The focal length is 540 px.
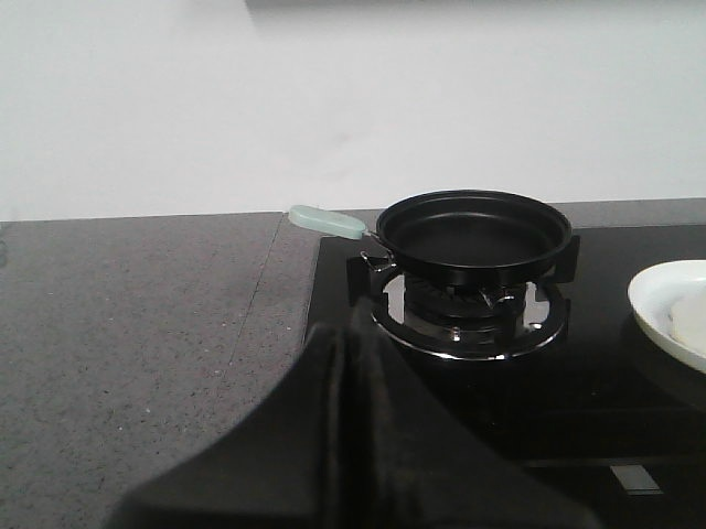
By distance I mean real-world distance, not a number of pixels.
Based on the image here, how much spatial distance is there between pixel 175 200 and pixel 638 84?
63.5 cm

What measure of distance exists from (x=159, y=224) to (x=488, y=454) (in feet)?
2.420

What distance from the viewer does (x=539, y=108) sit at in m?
0.709

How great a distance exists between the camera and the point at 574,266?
516 mm

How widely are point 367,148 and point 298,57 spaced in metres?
0.147

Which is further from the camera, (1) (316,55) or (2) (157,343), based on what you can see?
(1) (316,55)

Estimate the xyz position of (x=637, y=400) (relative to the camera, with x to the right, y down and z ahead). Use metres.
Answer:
(0.204, 0.116, 0.393)

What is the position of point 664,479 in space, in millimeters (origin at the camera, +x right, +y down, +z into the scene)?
(189, 146, 331)

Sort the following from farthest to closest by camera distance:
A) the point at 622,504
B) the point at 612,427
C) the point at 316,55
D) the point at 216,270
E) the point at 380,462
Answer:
1. the point at 316,55
2. the point at 216,270
3. the point at 612,427
4. the point at 622,504
5. the point at 380,462

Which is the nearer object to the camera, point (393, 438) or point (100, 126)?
point (393, 438)

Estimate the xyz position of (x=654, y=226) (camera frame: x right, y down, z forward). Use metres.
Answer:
(0.367, -0.017, 0.666)

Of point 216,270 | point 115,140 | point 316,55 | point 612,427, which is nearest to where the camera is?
point 612,427

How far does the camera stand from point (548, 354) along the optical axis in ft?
1.463

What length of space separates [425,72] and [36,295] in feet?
1.704

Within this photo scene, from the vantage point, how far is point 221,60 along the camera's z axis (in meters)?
0.685

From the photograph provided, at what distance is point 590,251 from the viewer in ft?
2.006

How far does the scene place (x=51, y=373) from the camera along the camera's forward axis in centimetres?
45.7

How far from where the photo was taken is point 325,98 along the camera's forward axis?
70.6cm

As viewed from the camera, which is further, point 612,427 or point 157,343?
point 157,343

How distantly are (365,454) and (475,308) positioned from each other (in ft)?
1.261

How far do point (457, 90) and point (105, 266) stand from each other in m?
0.484

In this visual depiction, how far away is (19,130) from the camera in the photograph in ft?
2.378

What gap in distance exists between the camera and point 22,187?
2.501ft
